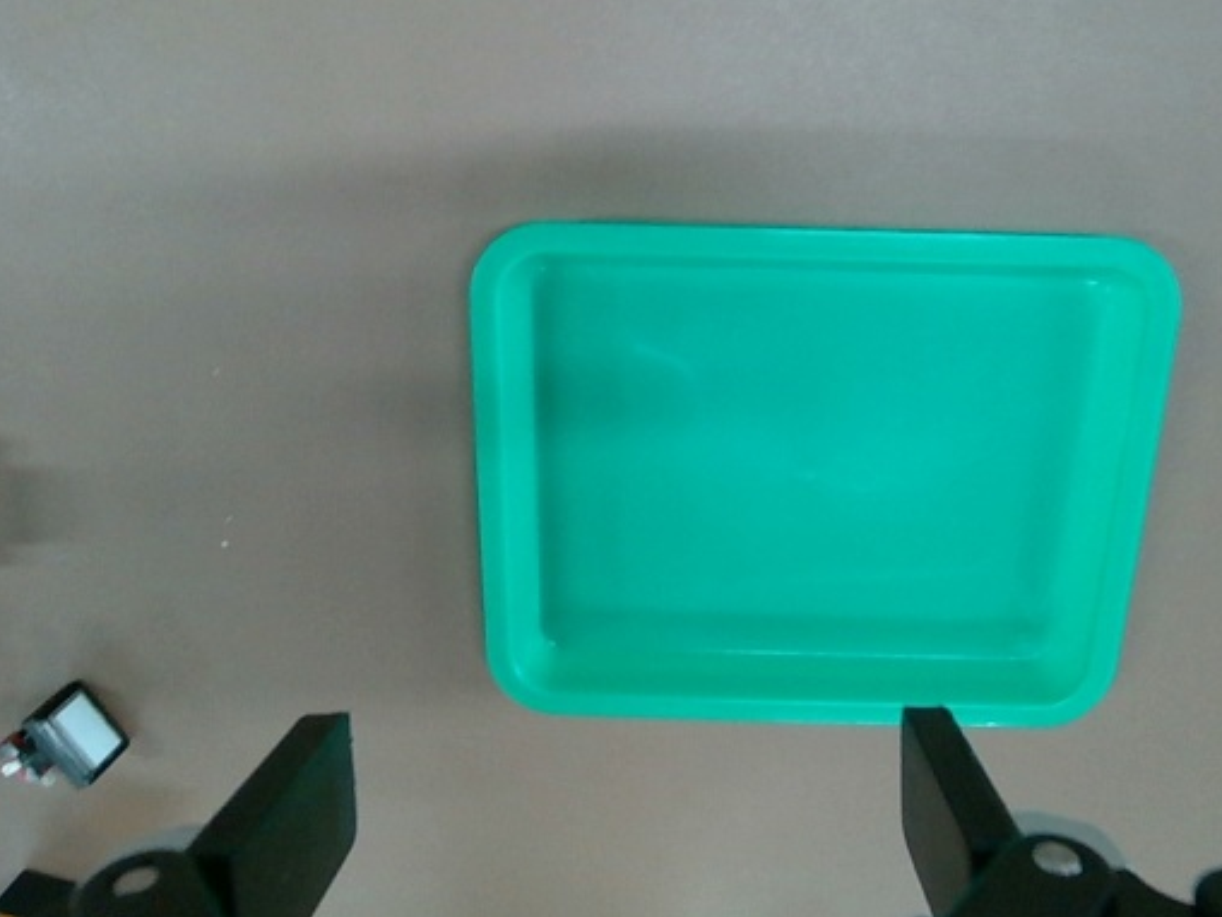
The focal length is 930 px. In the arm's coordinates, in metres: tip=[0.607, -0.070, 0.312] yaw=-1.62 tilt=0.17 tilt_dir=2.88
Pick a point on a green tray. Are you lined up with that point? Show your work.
Green tray: at (809, 472)
Where the gripper would land: (683, 332)
Offset right in the image ~ 0.065 m
Offset up in the image ~ -0.076 m
Image right, in the arm's axes = (cos(yaw), sin(yaw)) = (cos(-1.62), sin(-1.62)) = (-0.049, -0.999)
Image up, in the arm's axes = (-sin(yaw), cos(yaw)) = (0.999, -0.049)
Move = offset right * image right + offset up * image up = 0.065 * (-0.049, -0.999) + (-0.076) * (0.999, -0.049) = (-0.079, -0.061) m
Target = tip + move = (0.607, -0.070) + (-0.079, -0.061) = (0.528, -0.131) m
Distance to move = sqrt((-0.079)**2 + (-0.061)**2) = 0.100 m
Lined up (within 0.02 m)? 0.100 >= 0.02, so no
